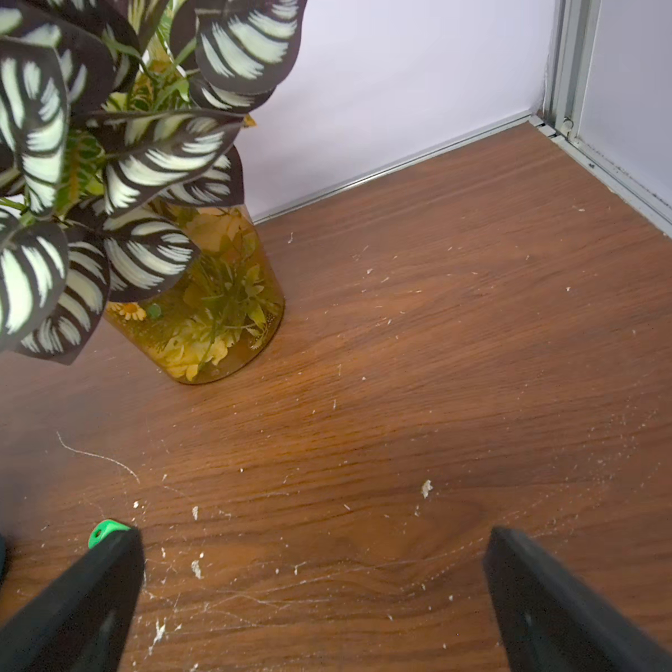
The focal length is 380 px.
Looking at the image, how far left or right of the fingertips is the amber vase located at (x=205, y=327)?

Left: 0.084 meters

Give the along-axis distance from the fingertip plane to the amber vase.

Roughly 0.228 meters

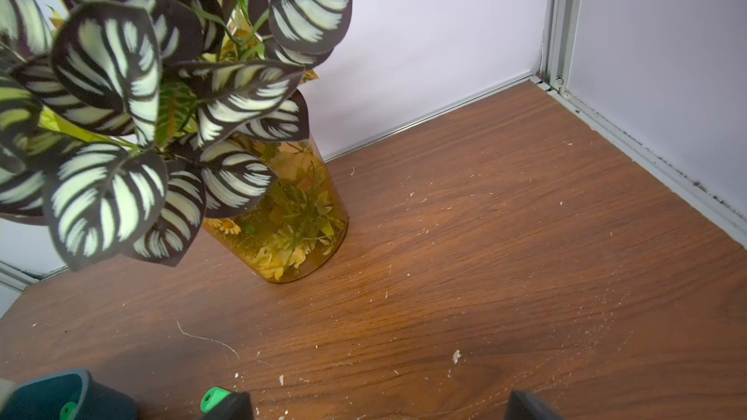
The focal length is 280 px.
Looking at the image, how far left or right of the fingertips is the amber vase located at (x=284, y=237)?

Left: 0.096 meters

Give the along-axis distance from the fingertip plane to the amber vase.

Roughly 0.221 meters

